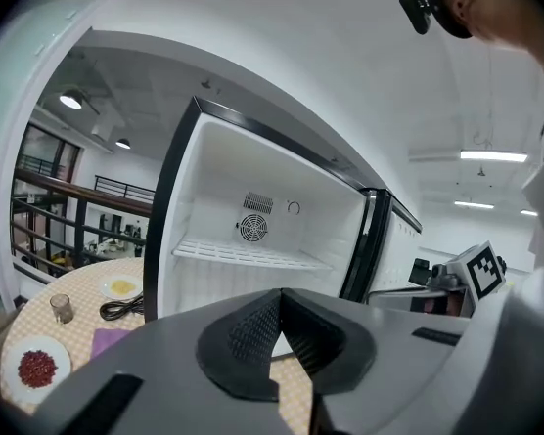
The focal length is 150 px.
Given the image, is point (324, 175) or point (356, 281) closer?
point (324, 175)

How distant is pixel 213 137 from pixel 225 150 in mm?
34

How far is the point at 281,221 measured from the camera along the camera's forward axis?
1.492 feet

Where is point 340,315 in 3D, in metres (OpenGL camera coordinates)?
(0.034, -0.049, -0.062)

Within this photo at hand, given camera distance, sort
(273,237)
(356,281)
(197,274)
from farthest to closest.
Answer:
1. (273,237)
2. (197,274)
3. (356,281)

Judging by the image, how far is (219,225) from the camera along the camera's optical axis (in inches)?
14.88

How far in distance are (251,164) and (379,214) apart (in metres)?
0.291

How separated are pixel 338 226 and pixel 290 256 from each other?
15.0 centimetres

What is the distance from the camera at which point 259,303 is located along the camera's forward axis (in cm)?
8.6

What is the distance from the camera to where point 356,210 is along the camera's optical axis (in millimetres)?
324

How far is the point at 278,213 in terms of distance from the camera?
44.7 centimetres

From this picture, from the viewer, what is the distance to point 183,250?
22.0 centimetres

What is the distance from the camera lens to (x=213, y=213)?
0.369 meters

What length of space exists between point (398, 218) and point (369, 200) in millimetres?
99

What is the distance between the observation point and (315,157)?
228 mm

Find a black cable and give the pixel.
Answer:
(121, 307)

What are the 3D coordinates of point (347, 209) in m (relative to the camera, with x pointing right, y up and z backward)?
(0.192, 0.020, -0.347)

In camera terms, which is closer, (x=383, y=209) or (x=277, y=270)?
(x=383, y=209)
